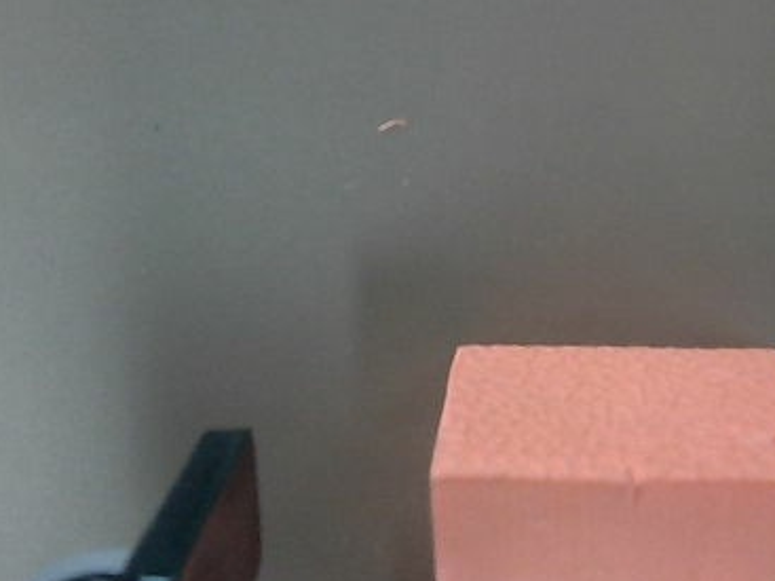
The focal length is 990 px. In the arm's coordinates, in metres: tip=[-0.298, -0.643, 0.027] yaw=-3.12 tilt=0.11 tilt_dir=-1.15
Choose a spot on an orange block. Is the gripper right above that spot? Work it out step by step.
Orange block: at (657, 514)
Where the gripper would land: (551, 456)
Offset right in the picture ≈ 0.014 m
Offset up in the picture ≈ 0.003 m
Picture right, in the arm's axes = (cos(yaw), sin(yaw)) = (cos(-3.12), sin(-3.12)) = (-1.000, -0.022)
Picture up, in the arm's axes = (-sin(yaw), cos(yaw)) = (0.022, -1.000)
Move = offset right × picture right + offset up × picture up = 0.014 × (-1.000, -0.022) + 0.003 × (0.022, -1.000) = (-0.014, -0.003) m
New position = tip + move = (-0.298, -0.643) + (-0.014, -0.003) = (-0.312, -0.646) m
Length of the move = √((-0.014)² + (-0.003)²) = 0.014 m
Lined up (within 0.02 m)? 0.014 < 0.02, so yes
